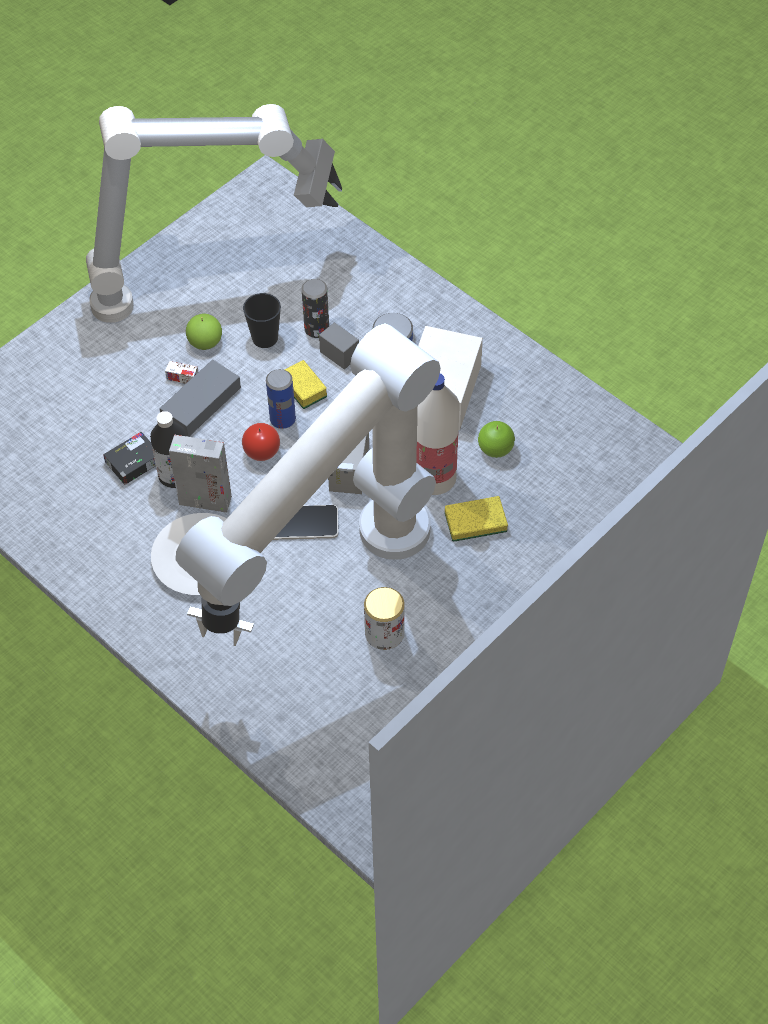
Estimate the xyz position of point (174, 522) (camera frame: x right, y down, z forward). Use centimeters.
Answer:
(-40.7, 2.0, 337.7)

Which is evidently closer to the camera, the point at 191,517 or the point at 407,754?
the point at 407,754

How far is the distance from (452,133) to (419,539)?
2066 millimetres

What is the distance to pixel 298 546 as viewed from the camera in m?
3.361

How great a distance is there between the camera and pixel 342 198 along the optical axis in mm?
4896

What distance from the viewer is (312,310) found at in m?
3.577

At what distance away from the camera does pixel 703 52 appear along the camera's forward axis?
17.129 feet

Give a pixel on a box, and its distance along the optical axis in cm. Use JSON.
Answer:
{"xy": [202, 396], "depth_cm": 352.2}

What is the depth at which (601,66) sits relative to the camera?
519.1 centimetres

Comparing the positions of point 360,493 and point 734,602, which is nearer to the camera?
point 360,493

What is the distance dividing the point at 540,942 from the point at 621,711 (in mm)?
573

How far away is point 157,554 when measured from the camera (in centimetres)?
333.8

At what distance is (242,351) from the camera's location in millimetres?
3636

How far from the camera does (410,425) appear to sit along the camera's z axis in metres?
3.053

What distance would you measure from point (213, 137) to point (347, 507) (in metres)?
0.758

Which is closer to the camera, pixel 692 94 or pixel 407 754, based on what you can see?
pixel 407 754

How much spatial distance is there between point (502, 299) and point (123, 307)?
52.94 inches

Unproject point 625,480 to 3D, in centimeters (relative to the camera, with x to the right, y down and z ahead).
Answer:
(47.8, -6.2, 344.1)
